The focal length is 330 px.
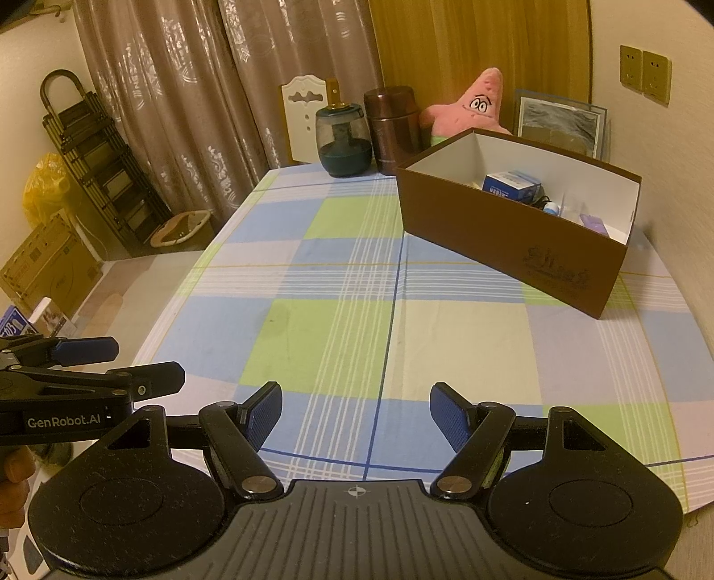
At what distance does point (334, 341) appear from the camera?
0.407 meters

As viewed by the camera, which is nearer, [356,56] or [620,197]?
[620,197]

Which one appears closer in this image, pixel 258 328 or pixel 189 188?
pixel 258 328

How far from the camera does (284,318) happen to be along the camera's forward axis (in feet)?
1.473

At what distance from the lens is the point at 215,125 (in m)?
1.527

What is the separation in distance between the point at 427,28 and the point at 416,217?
1.508 feet

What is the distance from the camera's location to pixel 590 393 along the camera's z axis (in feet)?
0.935

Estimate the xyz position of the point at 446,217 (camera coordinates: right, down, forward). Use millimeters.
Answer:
(130, -129, 448)

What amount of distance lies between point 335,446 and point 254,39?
1747 mm

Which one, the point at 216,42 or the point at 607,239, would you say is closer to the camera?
the point at 607,239

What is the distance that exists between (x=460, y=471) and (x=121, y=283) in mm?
1475

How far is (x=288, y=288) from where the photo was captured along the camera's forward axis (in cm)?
49.0

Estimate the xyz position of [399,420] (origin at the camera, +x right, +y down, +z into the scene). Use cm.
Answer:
(4.4, 11.1, 31.9)

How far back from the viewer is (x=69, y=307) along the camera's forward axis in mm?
1101

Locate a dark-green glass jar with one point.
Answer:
[344, 143]

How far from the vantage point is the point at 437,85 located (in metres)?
0.605

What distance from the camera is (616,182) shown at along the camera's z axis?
394 millimetres

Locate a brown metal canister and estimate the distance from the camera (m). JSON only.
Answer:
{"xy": [395, 130], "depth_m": 0.621}

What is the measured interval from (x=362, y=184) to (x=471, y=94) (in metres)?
0.317
